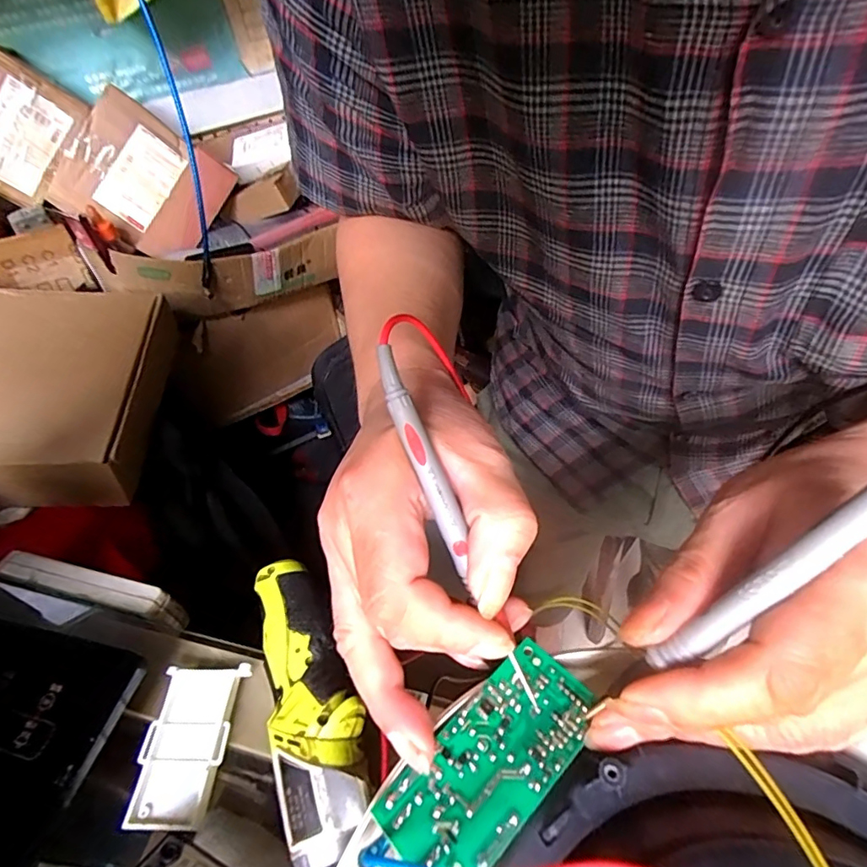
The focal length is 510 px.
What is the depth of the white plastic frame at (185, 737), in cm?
33.3
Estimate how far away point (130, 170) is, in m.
0.719
